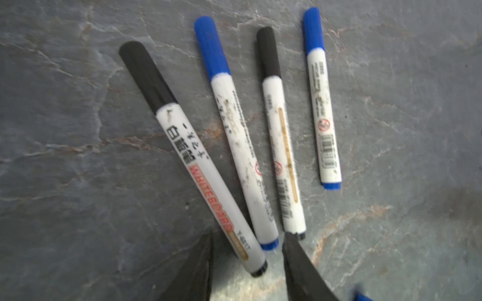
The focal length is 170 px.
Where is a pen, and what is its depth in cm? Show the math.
Location: (171, 117)
Endpoints: (127, 42), (262, 273)
Size in pixels = √((262 - 127)² + (273 - 42)²) = 268 px
Actual size ≈ 13.8 cm
Distance from the camera = focal length · actual size / size in pixels = 170 · 13.8 / 268 = 8.8 cm
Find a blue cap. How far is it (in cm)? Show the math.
Location: (204, 27)
Endpoints: (201, 16), (219, 73)
Size in pixels = √((219 - 201)² + (73 - 16)²) = 60 px
Actual size ≈ 3.5 cm
Distance from the camera = focal length · actual size / size in pixels = 170 · 3.5 / 60 = 9.9 cm
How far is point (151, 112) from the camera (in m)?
0.097
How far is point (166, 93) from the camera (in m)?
0.090
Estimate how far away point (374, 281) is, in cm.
14.8
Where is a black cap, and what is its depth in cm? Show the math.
Location: (143, 69)
Endpoints: (135, 81), (157, 68)
Size in pixels = √((157 - 135)² + (81 - 68)²) = 26 px
Actual size ≈ 1.3 cm
Distance from the camera = focal length · actual size / size in pixels = 170 · 1.3 / 26 = 8.5 cm
